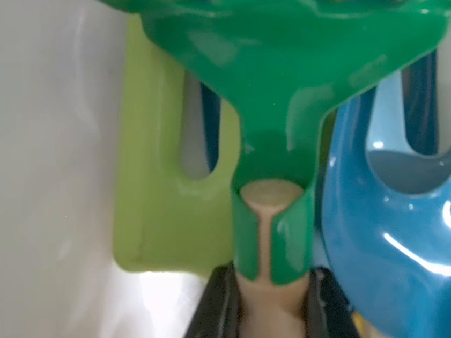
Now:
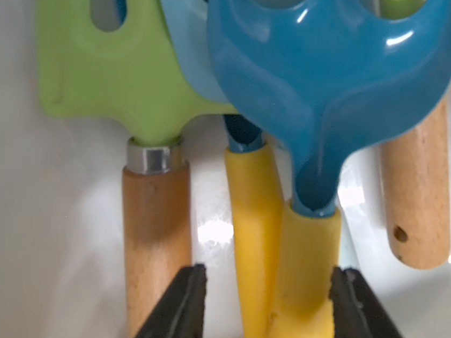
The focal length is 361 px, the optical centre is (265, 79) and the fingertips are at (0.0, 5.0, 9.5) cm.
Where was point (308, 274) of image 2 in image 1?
out of view
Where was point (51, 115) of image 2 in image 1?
[122, 263]
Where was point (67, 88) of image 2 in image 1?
[145, 242]
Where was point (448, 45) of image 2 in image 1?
out of view
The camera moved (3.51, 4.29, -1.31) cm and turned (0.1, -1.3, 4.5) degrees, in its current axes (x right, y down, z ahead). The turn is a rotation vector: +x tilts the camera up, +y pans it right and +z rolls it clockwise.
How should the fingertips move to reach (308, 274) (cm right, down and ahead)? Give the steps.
Match in image 1: out of view, so can't triangulate
Estimated depth ≈ 9.5 cm
Right of the camera ≈ 1.1 cm
Down from the camera ≈ 4.8 cm
From the fingertips = (right, down, depth) - fingertips = (1.1, 4.8, 9.5) - (0.0, 5.0, 9.5) = (1.1, -0.2, 0.0) cm
Between the fingers? yes
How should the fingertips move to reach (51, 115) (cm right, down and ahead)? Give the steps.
Match in image 1: (122, 263)
Lens distortion: small
Corrected for the turn = (122, 263) rotated by (-0.1, 1.3, -4.5) degrees = (146, 273)
Parallax in y = 273 - 115 = 158 px
Pixels from centre = 273 - 79 = 194 px
Depth = (focal length * move down - pixels from centre * move ahead) / parallax = (361 * 4.29 - 194 * (-1.31)) / 158 = (1548.69 - (-254.14)) / 158 = 1802.83 / 158 = 11.4 cm
Right of the camera = (x - centre x) * depth / focal length = (51 - 265) * 11.4 / 361 = -6.8 cm
Down from the camera = (y - centre y) * depth / focal length = (115 - 79) * 11.4 / 361 = 1.1 cm
From the fingertips = (right, down, depth) - fingertips = (-6.8, 1.1, 11.4) - (0.0, 5.0, 9.5) = (-6.8, -3.9, 1.9) cm
Between the fingers? no
